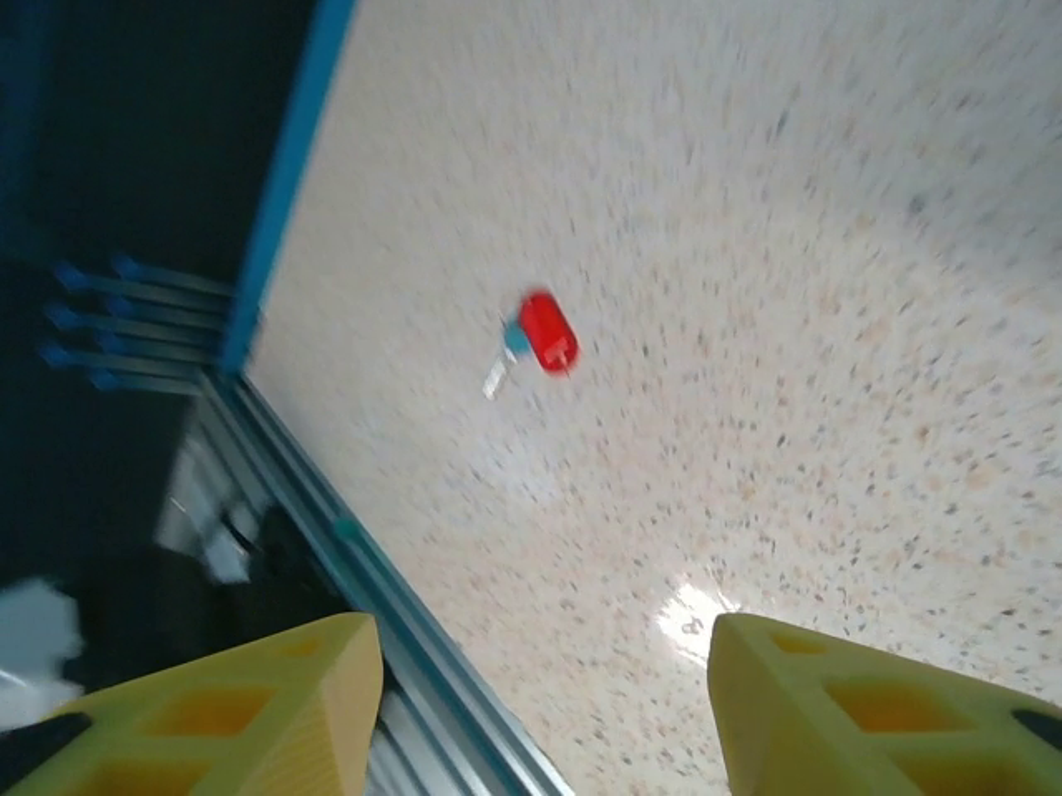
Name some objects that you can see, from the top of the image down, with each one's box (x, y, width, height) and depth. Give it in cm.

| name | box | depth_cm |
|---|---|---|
| blue-edged dark panel | [219, 0, 136, 375] | 55.5 |
| blue-edged dark panel | [20, 0, 299, 289] | 53.9 |
| small blue object | [111, 254, 32, 26] | 56.9 |
| small blue object | [55, 260, 35, 32] | 55.1 |
| red cylindrical object | [518, 290, 61, 85] | 32.3 |
| small blue object | [105, 295, 29, 22] | 58.1 |
| small blue object | [45, 303, 36, 27] | 55.8 |
| small blue object | [503, 318, 28, 40] | 34.2 |
| small blue object | [95, 330, 33, 23] | 59.0 |
| small blue object | [38, 340, 35, 30] | 56.6 |
| small blue object | [88, 370, 33, 21] | 60.2 |

